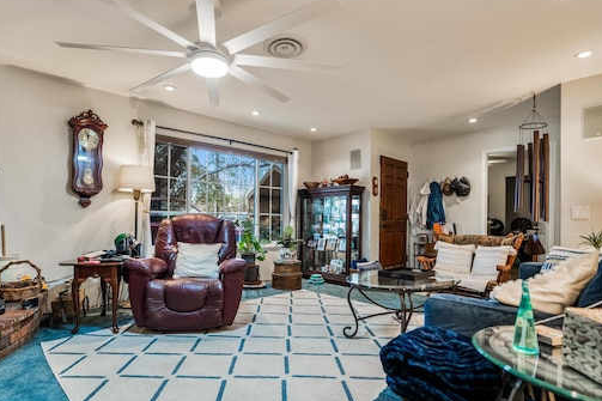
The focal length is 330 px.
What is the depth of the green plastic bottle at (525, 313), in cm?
101.0
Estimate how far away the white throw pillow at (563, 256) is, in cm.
265.2
